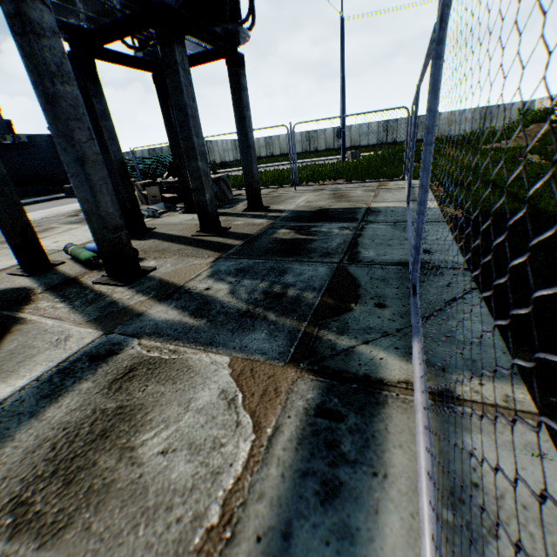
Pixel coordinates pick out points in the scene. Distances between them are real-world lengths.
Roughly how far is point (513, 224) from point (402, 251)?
2241 mm

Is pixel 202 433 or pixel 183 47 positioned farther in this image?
pixel 183 47

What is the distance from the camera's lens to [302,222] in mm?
5891

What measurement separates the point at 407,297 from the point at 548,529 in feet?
6.08

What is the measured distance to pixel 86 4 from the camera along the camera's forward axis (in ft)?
14.1

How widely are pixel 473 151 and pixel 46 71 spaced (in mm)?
14276

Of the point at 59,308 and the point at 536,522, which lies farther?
the point at 59,308

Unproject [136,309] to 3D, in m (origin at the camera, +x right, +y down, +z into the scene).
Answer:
(-1.60, 0.35, 3.13)

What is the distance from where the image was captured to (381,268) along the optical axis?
134 inches

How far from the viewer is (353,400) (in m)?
1.72

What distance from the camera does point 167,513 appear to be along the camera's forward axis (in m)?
1.28

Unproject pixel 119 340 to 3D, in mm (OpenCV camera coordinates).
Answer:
(-1481, 580, 2598)

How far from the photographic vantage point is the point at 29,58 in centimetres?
291

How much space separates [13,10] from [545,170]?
36.1ft

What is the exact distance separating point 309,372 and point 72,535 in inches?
56.4

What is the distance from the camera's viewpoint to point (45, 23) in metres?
2.86

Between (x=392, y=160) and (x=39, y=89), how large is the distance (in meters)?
11.5

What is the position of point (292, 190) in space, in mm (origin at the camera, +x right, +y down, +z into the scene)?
(539, -3318, 10461)

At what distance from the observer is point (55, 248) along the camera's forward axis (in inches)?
241

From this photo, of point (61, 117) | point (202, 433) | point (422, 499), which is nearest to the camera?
point (422, 499)

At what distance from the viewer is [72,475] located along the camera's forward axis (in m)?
1.49

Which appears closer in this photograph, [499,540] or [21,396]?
[499,540]

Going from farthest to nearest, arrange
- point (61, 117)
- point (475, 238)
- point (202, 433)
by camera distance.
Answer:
point (475, 238), point (61, 117), point (202, 433)
